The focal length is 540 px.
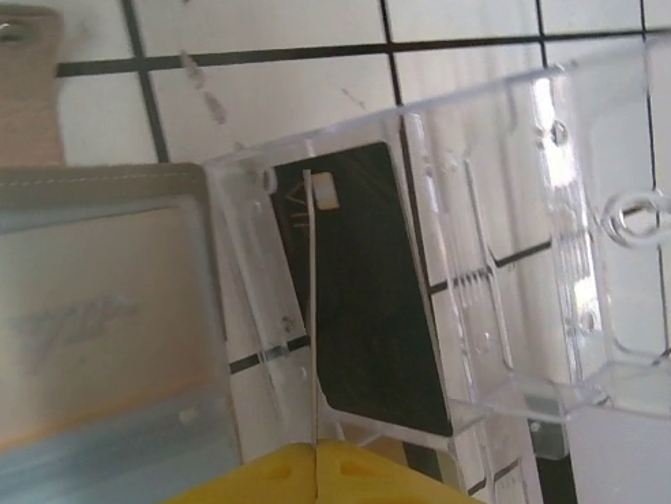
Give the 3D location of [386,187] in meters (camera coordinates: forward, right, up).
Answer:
(0.147, 0.014, 0.017)

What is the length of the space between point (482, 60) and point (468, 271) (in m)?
0.093

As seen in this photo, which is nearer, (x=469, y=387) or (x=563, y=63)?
(x=469, y=387)

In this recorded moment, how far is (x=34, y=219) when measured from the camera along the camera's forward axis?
13.6 cm

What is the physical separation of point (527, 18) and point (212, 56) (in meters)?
0.166

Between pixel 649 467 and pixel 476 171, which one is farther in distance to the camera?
pixel 476 171

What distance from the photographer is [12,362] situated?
132 mm

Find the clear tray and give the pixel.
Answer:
(630, 215)

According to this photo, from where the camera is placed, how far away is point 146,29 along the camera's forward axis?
0.160 meters

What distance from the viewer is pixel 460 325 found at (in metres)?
0.242

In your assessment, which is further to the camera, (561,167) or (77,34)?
(561,167)

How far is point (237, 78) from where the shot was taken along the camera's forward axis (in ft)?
0.582

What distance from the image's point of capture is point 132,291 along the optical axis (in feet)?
0.491

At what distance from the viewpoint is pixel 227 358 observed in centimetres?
17.5

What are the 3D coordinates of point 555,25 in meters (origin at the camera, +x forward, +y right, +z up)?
(0.276, 0.109, 0.112)

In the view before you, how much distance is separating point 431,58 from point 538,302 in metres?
0.131

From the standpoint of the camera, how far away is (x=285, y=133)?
18.8cm

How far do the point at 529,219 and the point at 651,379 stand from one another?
156 millimetres
